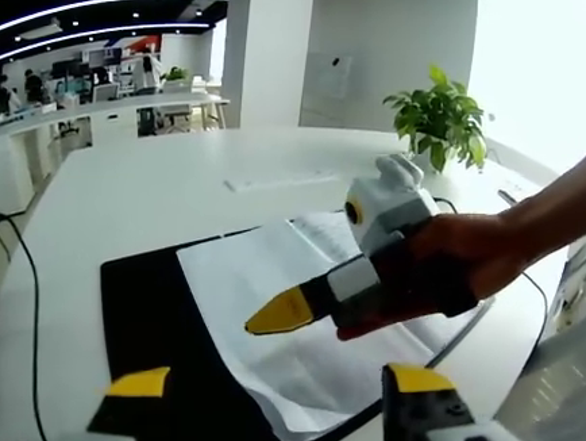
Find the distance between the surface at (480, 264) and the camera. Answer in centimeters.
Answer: 19.0
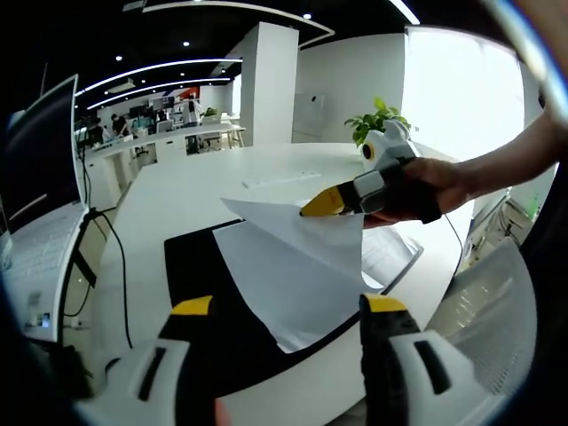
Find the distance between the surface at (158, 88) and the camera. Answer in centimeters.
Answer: 438.0
